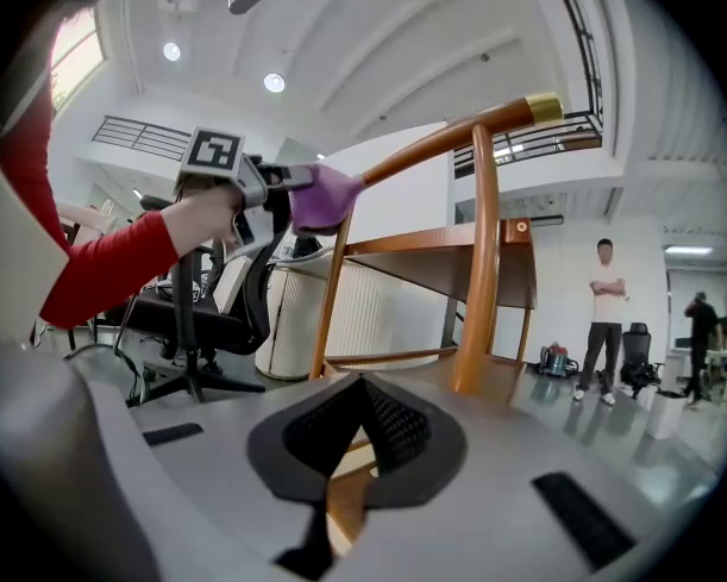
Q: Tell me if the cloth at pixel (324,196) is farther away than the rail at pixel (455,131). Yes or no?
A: Yes
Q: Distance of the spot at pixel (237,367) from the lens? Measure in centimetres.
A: Approx. 100.9 cm
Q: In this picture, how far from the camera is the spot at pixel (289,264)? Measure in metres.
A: Approx. 0.960 m
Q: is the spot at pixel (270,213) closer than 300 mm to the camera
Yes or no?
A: Yes
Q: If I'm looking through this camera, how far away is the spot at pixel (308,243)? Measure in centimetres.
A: Approx. 94.5 cm
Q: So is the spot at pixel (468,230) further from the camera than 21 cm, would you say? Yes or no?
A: No
